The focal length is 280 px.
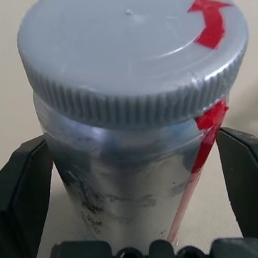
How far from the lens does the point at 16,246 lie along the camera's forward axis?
0.269 feet

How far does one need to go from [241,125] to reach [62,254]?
0.164m

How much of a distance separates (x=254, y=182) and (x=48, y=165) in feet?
0.243

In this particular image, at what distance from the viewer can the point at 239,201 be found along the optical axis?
102 mm

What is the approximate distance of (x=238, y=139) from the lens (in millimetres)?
104

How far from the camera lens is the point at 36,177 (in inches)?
3.78

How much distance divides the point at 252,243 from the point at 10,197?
0.207 feet

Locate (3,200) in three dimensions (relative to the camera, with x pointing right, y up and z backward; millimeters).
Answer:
(-35, -20, -77)

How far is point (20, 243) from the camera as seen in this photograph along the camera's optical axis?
0.083m

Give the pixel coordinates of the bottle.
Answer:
[129, 43]

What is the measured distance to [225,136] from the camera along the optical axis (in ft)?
0.365

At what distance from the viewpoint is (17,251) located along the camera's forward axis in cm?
8.3

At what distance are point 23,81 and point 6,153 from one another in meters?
0.064

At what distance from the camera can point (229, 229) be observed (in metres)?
0.156

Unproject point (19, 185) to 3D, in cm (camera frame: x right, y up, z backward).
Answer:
(-3.3, -1.7, -8.3)
